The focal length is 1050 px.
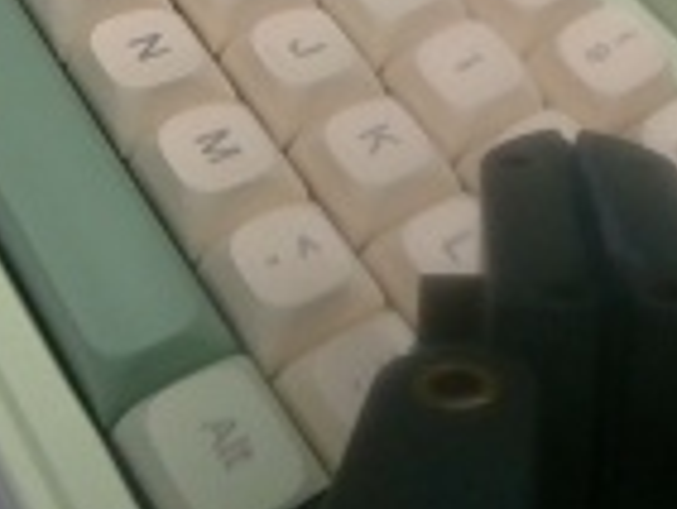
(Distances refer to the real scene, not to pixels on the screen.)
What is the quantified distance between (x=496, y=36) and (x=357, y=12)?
0.021 metres

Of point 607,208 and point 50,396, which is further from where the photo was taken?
point 50,396

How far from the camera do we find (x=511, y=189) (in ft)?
0.317

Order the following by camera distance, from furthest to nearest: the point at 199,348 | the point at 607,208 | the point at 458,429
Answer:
the point at 199,348 > the point at 607,208 > the point at 458,429

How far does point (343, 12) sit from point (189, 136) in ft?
0.110

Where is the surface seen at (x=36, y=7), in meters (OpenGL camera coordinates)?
(-0.042, 0.035, -0.152)

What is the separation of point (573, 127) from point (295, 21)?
4.2 centimetres

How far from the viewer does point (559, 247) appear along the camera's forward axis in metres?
0.087

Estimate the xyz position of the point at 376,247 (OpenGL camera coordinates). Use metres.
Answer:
(0.005, 0.001, -0.135)

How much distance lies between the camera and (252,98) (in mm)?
147

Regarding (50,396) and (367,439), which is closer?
(367,439)

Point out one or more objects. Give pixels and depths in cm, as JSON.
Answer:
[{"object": "keyboard", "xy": [261, 26], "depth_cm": 14.8}]

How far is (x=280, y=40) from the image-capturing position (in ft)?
0.482

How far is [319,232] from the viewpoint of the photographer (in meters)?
0.133

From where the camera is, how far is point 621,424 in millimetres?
78

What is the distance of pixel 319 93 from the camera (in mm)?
144

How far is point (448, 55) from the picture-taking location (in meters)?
0.147

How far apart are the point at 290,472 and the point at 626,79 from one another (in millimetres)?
72
